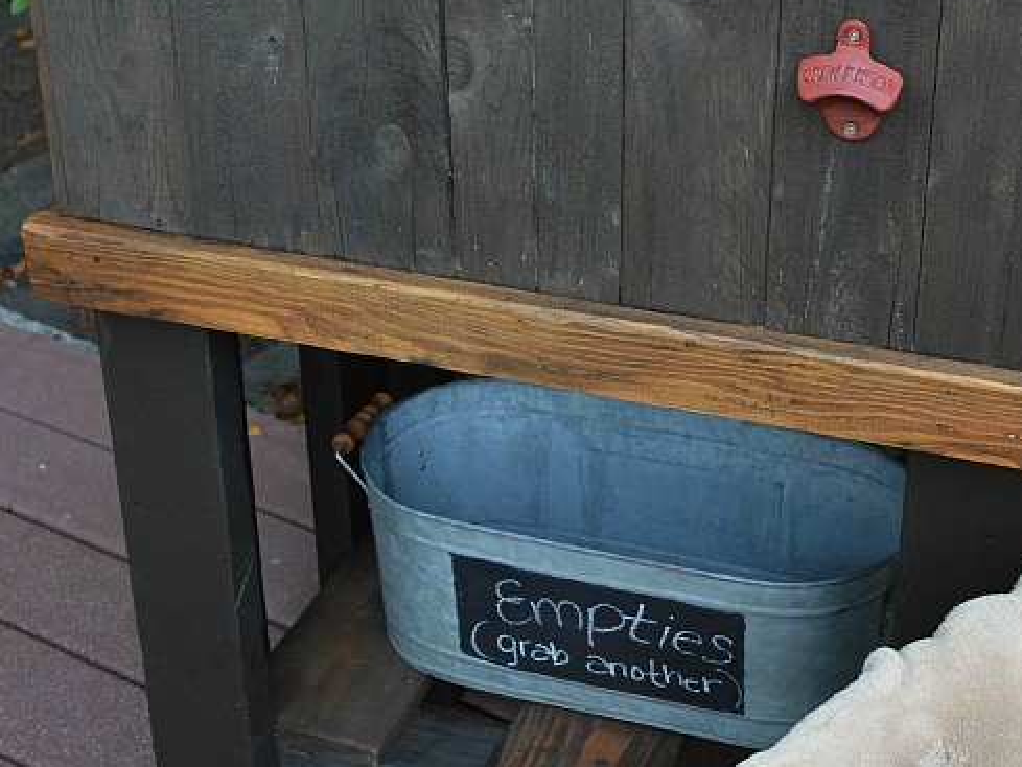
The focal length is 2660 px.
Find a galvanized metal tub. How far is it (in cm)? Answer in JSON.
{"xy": [630, 554], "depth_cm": 190.7}
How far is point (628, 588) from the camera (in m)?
1.91
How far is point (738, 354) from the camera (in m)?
1.69
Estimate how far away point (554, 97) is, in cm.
167.3
